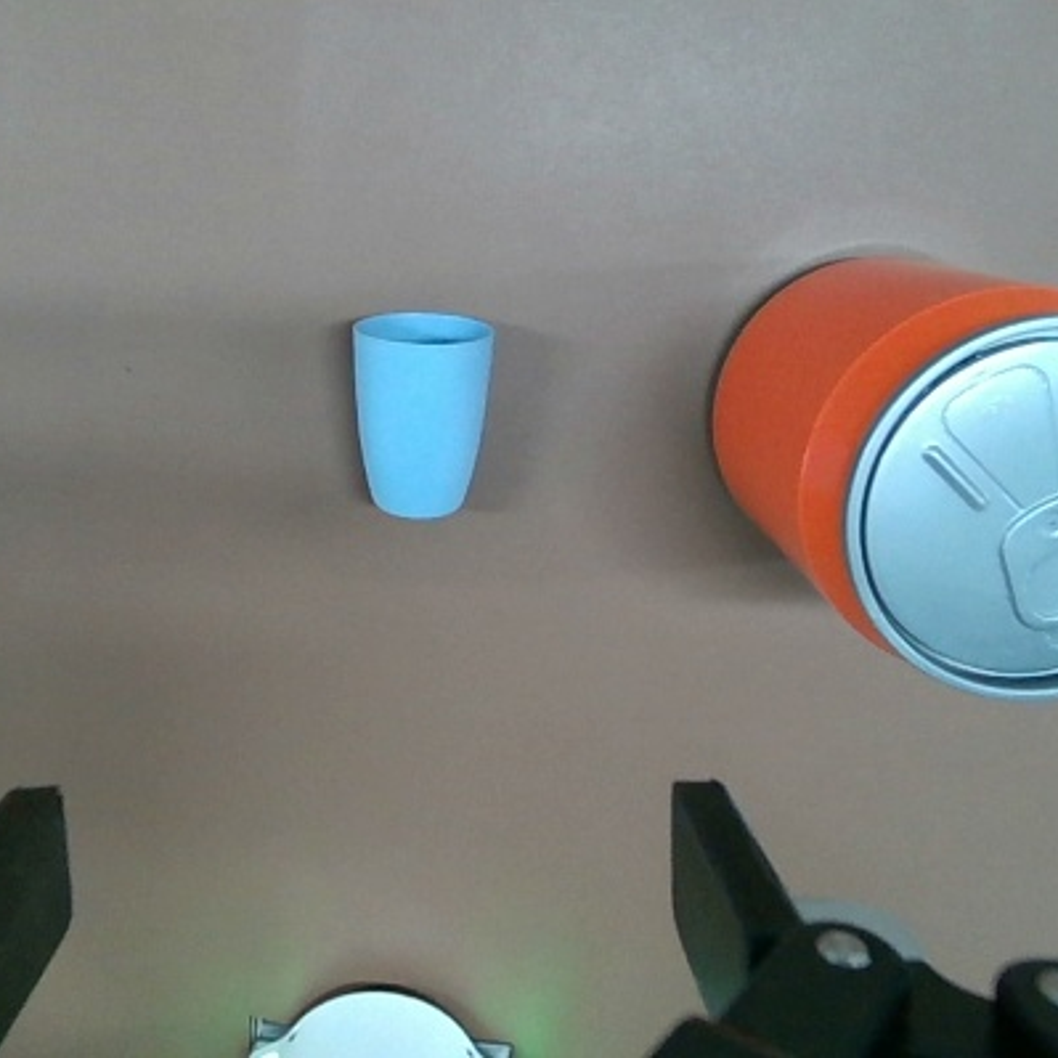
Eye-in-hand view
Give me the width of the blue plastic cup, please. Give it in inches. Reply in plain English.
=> The span of the blue plastic cup from edge to edge is 2.8 inches.
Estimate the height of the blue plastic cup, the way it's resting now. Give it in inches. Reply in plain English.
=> In this pose, the height of the blue plastic cup is 2.6 inches.
